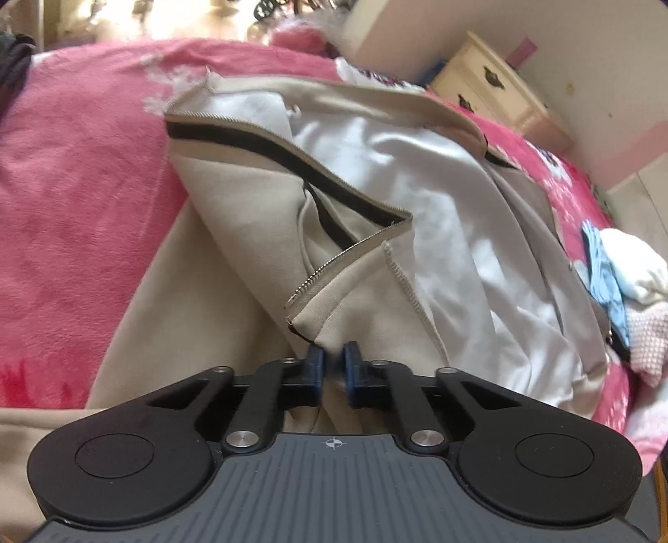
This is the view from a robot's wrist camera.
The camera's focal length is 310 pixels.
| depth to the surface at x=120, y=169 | 20 cm |
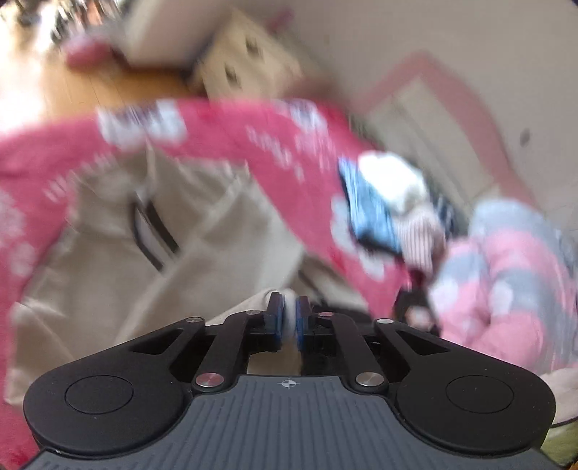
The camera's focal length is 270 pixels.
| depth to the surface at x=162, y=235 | 35 cm |
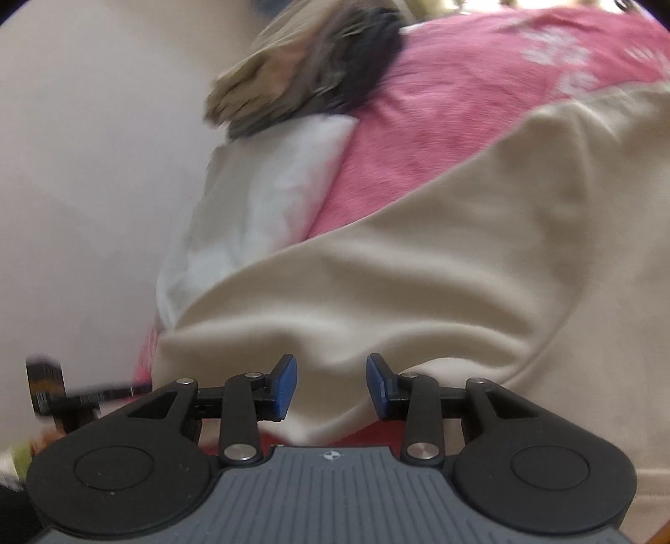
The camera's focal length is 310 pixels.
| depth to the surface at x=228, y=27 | 92 cm |
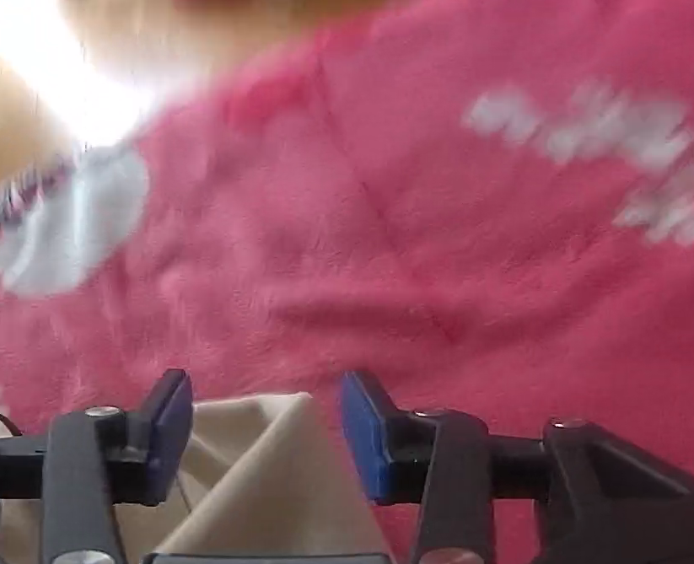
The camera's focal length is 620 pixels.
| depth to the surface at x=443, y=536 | 7 cm |
